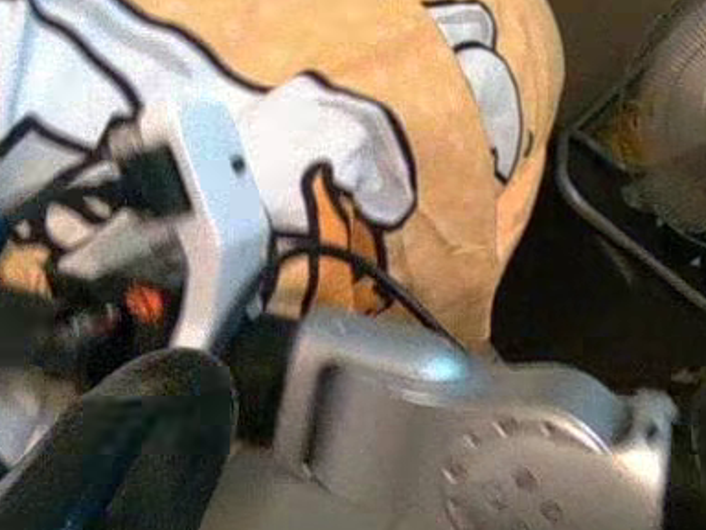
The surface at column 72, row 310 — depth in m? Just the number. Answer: 0.255
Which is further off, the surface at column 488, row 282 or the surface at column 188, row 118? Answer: surface at column 488, row 282
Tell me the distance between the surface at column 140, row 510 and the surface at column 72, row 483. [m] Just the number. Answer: 0.009
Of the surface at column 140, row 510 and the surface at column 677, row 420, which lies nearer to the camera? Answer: surface at column 140, row 510
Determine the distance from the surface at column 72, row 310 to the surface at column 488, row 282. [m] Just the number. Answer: 0.338
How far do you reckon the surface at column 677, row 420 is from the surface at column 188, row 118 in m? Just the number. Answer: 0.175
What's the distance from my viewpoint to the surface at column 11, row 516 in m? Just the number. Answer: 0.064
